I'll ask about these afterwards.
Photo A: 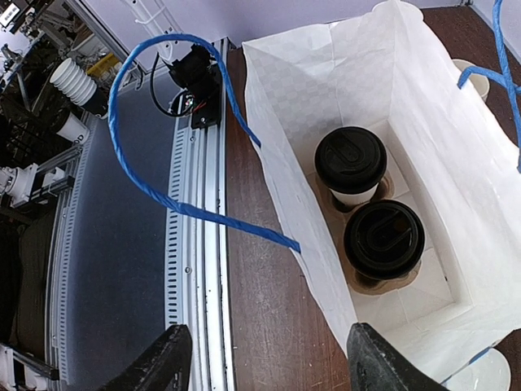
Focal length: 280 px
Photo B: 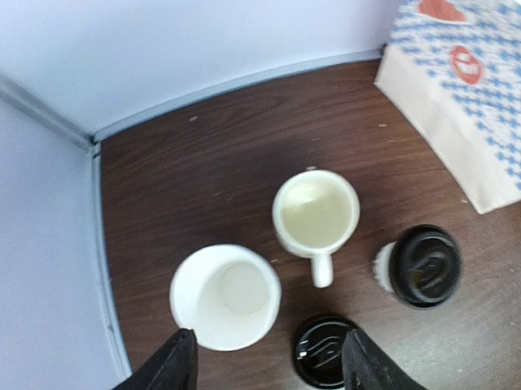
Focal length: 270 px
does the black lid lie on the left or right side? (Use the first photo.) Right.
